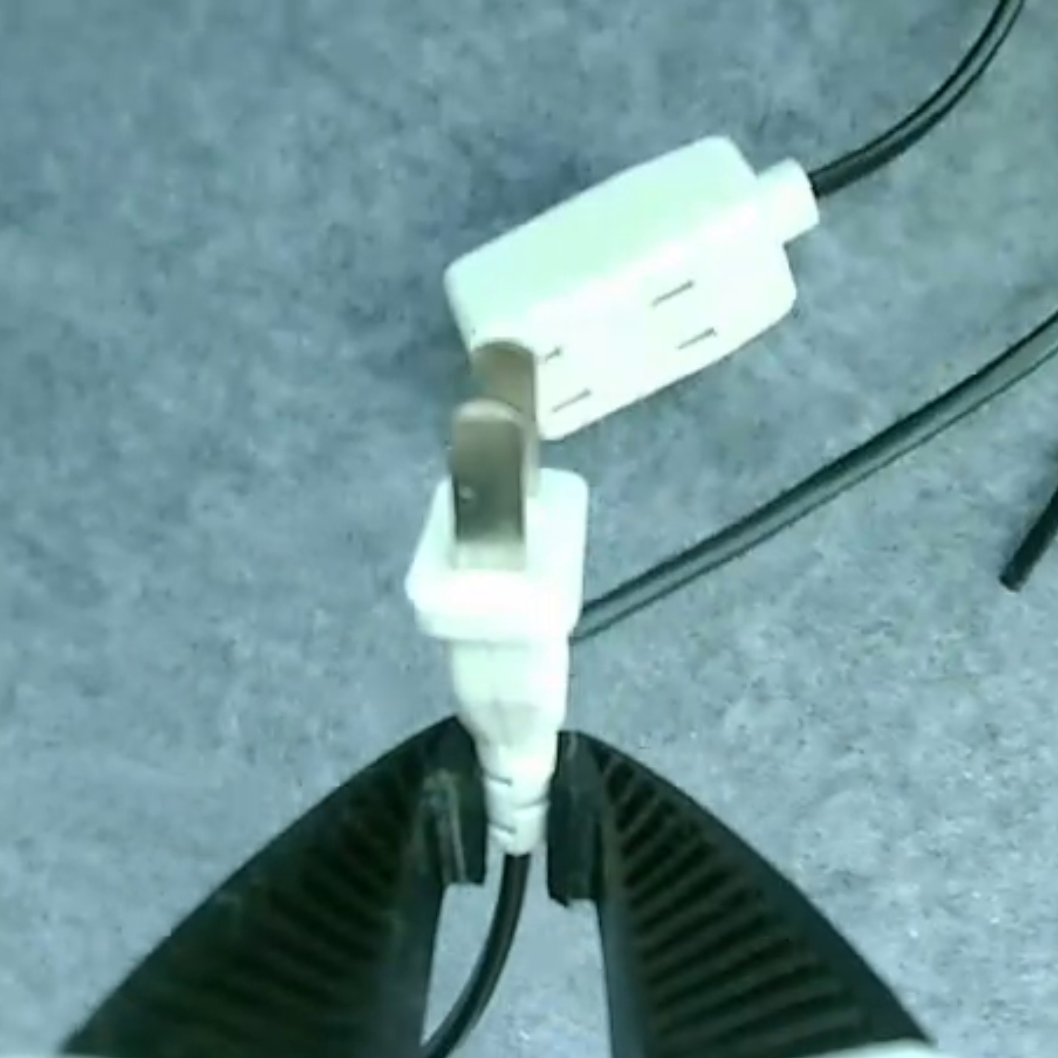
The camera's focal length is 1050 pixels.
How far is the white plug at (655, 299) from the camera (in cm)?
15.6
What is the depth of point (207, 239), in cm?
17.5
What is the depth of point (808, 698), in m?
0.21
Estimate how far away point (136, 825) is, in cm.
22.8
